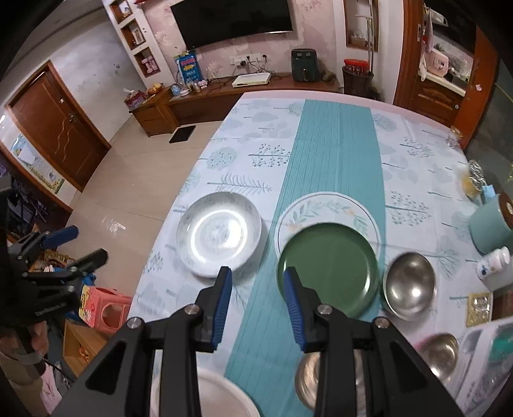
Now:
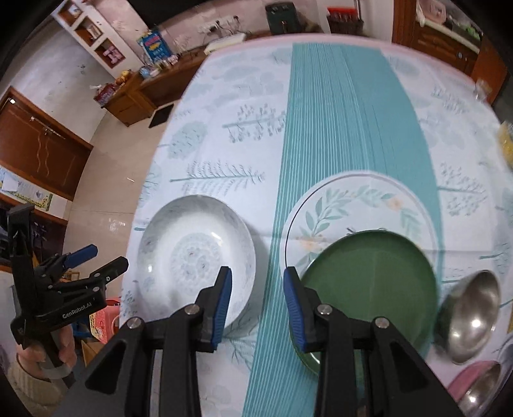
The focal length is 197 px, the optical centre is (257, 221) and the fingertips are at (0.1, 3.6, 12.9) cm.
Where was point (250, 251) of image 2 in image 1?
[258, 226]
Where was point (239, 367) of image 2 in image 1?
[237, 307]
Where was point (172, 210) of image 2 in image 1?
[210, 199]
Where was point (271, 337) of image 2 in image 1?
[264, 285]
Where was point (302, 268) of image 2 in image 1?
[287, 241]
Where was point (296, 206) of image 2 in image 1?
[288, 208]
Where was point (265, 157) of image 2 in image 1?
[274, 178]
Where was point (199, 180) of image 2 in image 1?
[229, 185]
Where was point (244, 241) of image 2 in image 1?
[254, 223]
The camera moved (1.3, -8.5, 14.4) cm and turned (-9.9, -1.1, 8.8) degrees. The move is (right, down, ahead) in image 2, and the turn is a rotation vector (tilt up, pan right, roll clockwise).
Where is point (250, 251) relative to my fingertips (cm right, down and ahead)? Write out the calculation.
Match in image 1: (258, 226)
Lens distortion: small
With the camera's turn undone = (258, 226) rotated by (9.9, 1.1, -8.8) degrees = (260, 191)
Shift in y = 191 − 251 = -60 px
Pixels from centre = 191 − 221 = -30 px
Depth = (focal length × move down − pixels from centre × move ahead) ÷ shift = (197 × (-8.5) − (-30) × 14.4) ÷ (-60) = (-1674.5 − (-432)) ÷ (-60) = -1242.5 ÷ (-60) = 20.7 cm
Right of the camera = (x − centre x) × depth ÷ focal length = (250 − 257) × 20.7 ÷ 197 = -0.7 cm
Down from the camera = (y − centre y) × depth ÷ focal length = (251 − 221) × 20.7 ÷ 197 = 3.2 cm
From the fingertips = (right, down, depth) − fingertips = (-0.7, 3.2, 20.7) − (0.1, 3.6, 12.9) = (-0.8, -0.4, 7.8) cm
Would the fingertips close on that exact spot? no
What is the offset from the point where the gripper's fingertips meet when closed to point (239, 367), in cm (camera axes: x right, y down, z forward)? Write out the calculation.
Match in image 1: (237, 307)
Lens distortion: too large to triangulate
Depth ≈ 19.4 cm
Right of the camera ≈ -2.2 cm
Down from the camera ≈ 18.1 cm
From the fingertips = (right, down, depth) − fingertips = (-2.2, 18.1, 19.4) − (0.1, 3.6, 12.9) = (-2.3, 14.5, 6.5) cm
Would the fingertips close on that exact spot? no
